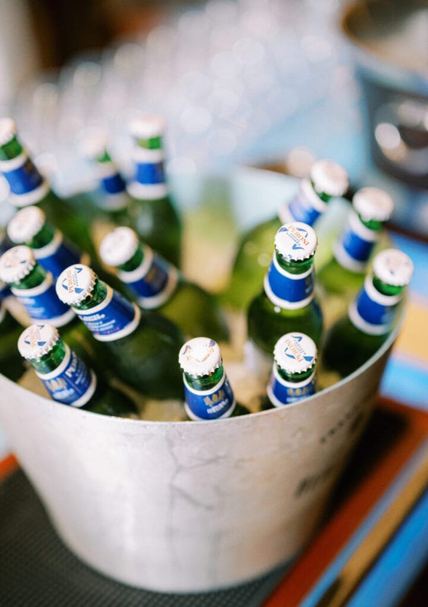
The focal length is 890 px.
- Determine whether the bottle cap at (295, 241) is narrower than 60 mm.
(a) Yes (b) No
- (a)
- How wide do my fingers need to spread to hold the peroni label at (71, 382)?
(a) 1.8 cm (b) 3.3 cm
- (b)
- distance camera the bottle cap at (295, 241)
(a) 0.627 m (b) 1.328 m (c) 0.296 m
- (a)
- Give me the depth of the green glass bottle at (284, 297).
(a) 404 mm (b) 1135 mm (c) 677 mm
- (c)
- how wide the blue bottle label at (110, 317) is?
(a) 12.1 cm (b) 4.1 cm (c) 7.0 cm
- (b)
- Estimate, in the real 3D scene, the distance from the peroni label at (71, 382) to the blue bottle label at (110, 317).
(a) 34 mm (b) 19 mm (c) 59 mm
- (c)
